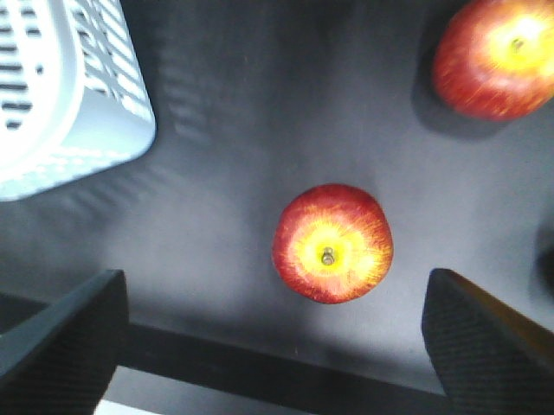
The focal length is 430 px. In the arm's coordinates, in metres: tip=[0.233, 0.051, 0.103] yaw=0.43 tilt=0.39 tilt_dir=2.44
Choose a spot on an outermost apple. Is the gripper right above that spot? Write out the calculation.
Outermost apple: pixel (331, 252)
Spot straight below the gripper: (311, 245)
Offset right in the image ≈ 0.011 m
Offset up in the image ≈ -0.004 m
Image right, in the arm's axes = (cos(yaw), sin(yaw)) = (cos(0.43), sin(0.43)) = (0.909, 0.417)
Image up, in the arm's axes = (-sin(yaw), cos(yaw)) = (-0.417, 0.909)
Move = offset right × image right + offset up × image up = 0.011 × (0.909, 0.417) + (-0.004) × (-0.417, 0.909) = (0.012, 0.001) m
New position = tip + move = (0.233, 0.051) + (0.012, 0.001) = (0.245, 0.052) m
Distance to move = √(0.012² + 0.001²) = 0.012 m
Lined up (within 0.02 m)? 0.012 < 0.02, so yes
